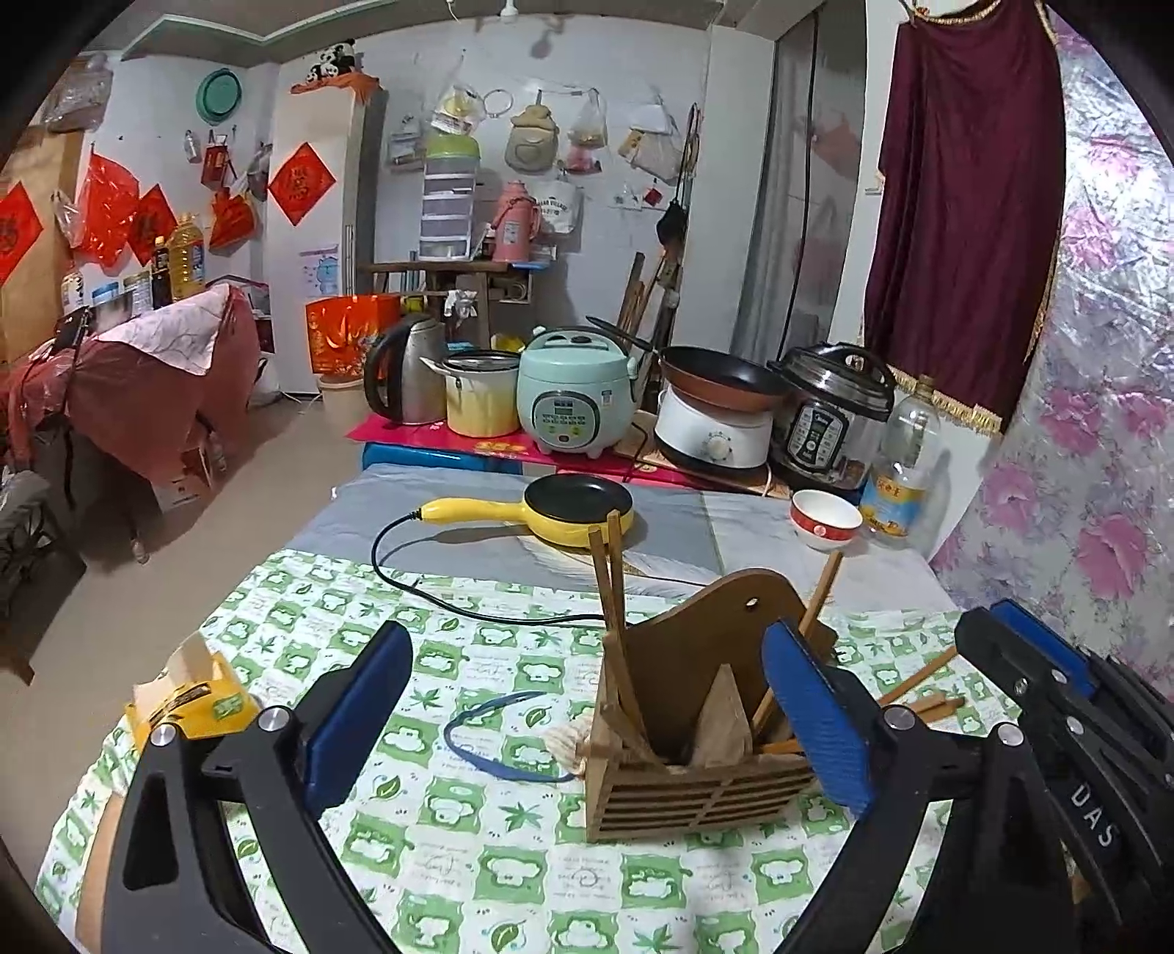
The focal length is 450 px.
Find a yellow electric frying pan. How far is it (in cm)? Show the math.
Location: (560, 508)
Edge pixels: (437, 499), (634, 515)
Span in pixels = sqrt((634 - 437)^2 + (515 - 499)^2) = 198 px
True span ≈ 26.1 cm
Depth = focal length * true span / span in pixels = 450 * 26.1 / 198 = 59.3 cm
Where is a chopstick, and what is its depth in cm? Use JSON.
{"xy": [817, 597], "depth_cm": 22.2}
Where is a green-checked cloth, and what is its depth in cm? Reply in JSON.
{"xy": [462, 859], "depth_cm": 21.9}
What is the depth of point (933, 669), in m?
0.163
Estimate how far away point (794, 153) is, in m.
1.530
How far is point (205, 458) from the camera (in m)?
1.308
